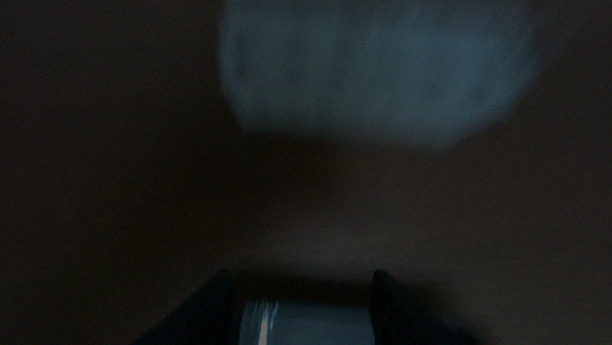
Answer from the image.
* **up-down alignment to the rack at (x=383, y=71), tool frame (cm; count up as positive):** 4.3
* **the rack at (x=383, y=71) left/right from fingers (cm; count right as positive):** 5.4
